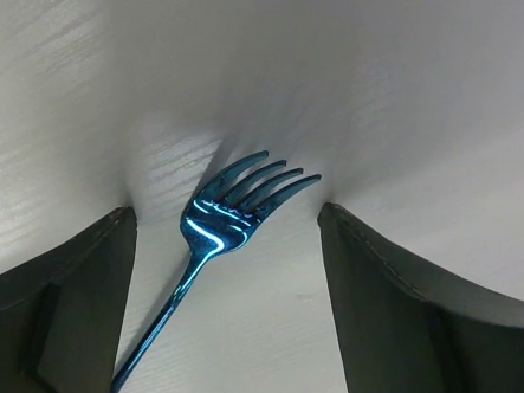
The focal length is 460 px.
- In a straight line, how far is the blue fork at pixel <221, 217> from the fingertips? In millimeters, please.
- Around 4 millimeters to the blue fork at pixel <221, 217>.
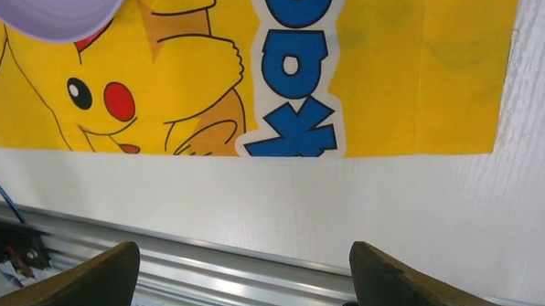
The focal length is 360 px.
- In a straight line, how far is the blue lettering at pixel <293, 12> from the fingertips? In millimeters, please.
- Around 158 millimeters to the blue lettering at pixel <293, 12>.
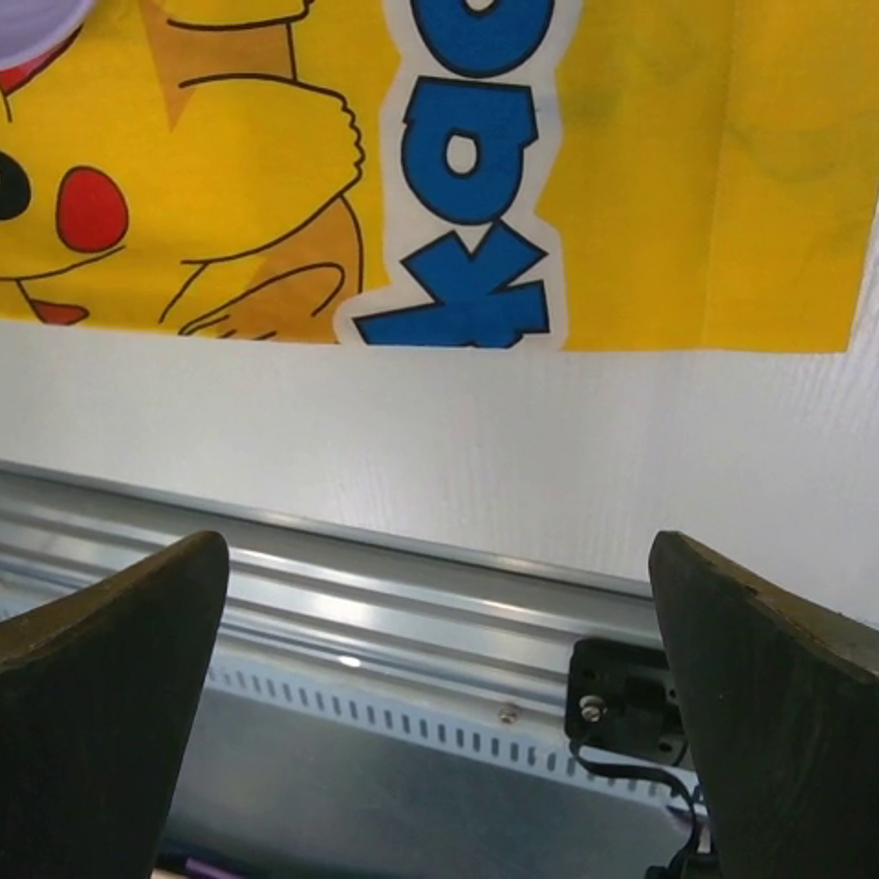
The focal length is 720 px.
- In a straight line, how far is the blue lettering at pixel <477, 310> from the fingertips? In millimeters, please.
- Around 134 millimeters to the blue lettering at pixel <477, 310>.
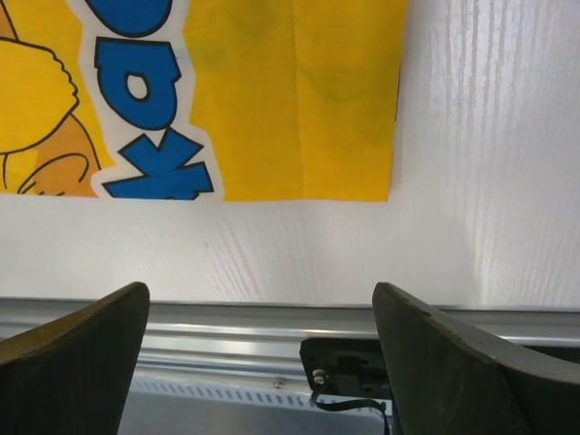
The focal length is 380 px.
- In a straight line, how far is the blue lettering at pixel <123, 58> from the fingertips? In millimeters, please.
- Around 126 millimeters to the blue lettering at pixel <123, 58>.
